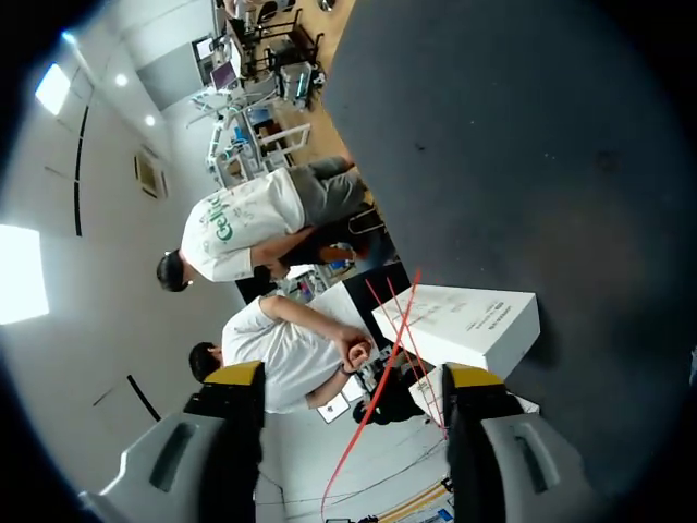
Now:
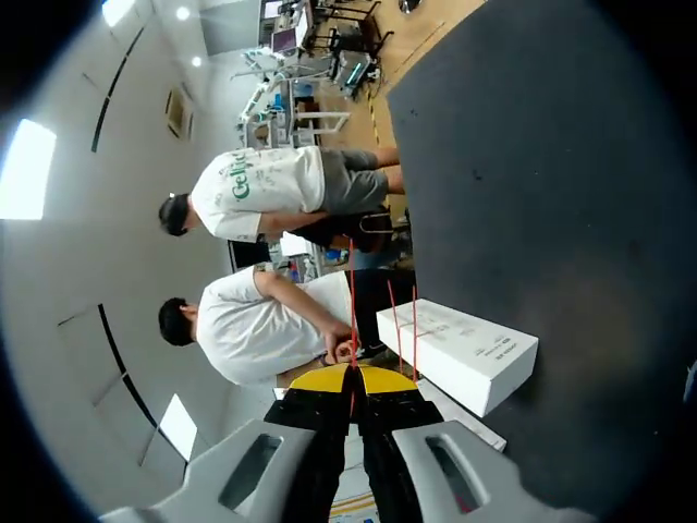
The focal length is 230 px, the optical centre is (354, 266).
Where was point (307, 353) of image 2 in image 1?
[327, 366]
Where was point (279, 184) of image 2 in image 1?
[258, 215]
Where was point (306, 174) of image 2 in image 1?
[281, 198]
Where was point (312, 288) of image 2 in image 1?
[315, 301]
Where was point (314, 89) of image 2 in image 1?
[270, 112]
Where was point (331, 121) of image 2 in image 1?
[296, 137]
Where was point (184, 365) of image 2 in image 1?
hidden
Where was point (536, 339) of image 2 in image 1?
[532, 295]
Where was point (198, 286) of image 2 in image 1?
[218, 328]
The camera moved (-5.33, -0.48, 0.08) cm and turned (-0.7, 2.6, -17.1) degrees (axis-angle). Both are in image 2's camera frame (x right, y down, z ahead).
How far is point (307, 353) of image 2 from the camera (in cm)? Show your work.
Same point in image 1: (327, 366)
Lens distortion: too large to triangulate
Depth: about 81.8 cm
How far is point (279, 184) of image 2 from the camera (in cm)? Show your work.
Same point in image 1: (258, 215)
Lens distortion: too large to triangulate
Depth: about 90.9 cm
